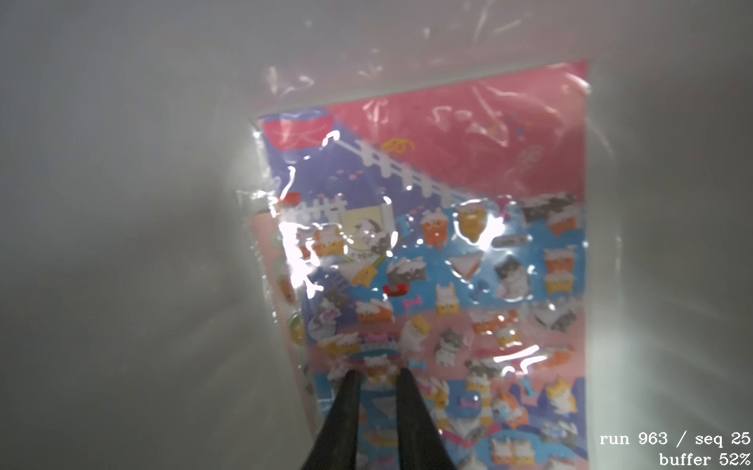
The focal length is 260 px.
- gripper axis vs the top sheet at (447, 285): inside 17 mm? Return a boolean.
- false
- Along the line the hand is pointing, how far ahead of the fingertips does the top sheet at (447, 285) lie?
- 12 mm
